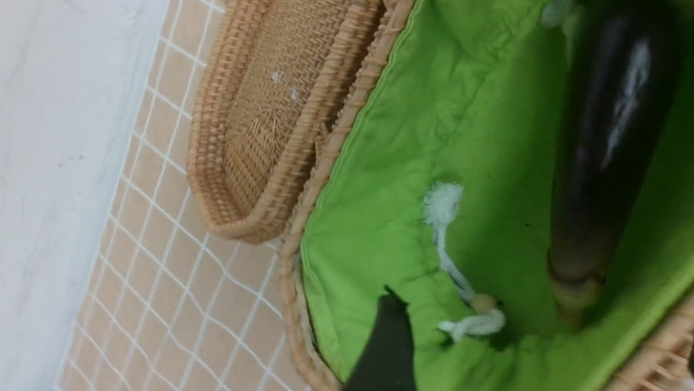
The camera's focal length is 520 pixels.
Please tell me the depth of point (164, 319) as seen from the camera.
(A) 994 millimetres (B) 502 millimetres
(B)

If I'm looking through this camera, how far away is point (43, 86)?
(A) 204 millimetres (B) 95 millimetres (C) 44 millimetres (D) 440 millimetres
(D)

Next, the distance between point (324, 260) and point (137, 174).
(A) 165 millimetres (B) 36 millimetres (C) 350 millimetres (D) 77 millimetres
(C)

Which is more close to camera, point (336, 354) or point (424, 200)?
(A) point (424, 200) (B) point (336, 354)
(B)

